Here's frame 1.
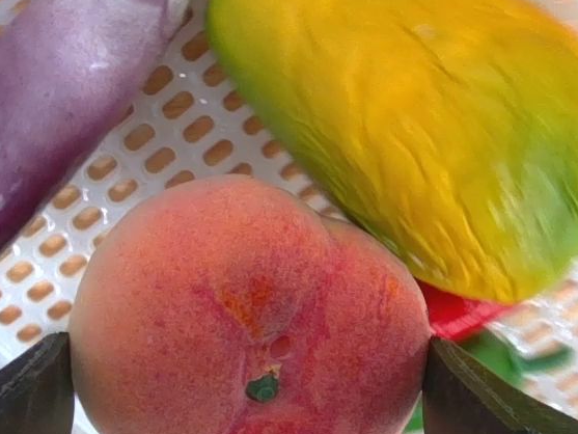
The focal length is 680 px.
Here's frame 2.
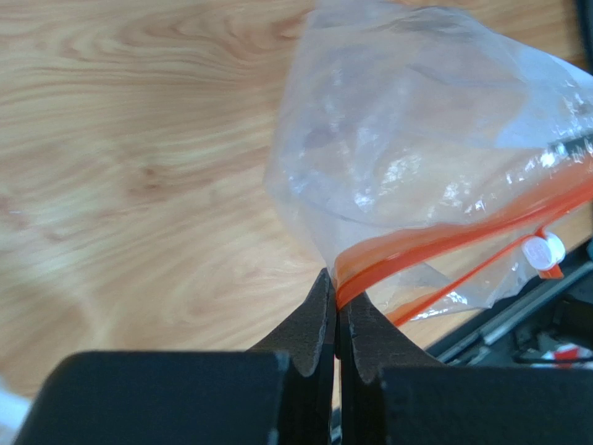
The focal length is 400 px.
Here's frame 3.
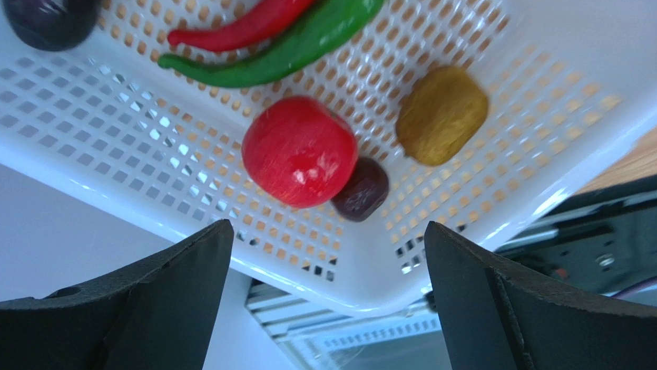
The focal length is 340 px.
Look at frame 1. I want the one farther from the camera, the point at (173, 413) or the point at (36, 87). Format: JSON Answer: {"estimate": "point at (36, 87)"}
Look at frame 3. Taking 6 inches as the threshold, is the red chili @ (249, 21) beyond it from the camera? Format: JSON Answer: {"estimate": true}
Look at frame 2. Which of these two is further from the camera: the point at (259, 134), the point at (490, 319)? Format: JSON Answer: {"estimate": "point at (490, 319)"}
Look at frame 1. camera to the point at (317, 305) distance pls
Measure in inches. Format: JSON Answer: {"estimate_in": 5.1}
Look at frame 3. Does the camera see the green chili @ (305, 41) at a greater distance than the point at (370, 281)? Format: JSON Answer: {"estimate": false}
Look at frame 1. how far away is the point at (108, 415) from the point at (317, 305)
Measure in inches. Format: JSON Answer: {"estimate_in": 1.8}
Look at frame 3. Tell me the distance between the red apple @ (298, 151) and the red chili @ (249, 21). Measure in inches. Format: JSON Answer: {"estimate_in": 3.4}
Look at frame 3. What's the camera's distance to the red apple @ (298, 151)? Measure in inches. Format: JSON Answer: {"estimate_in": 8.4}
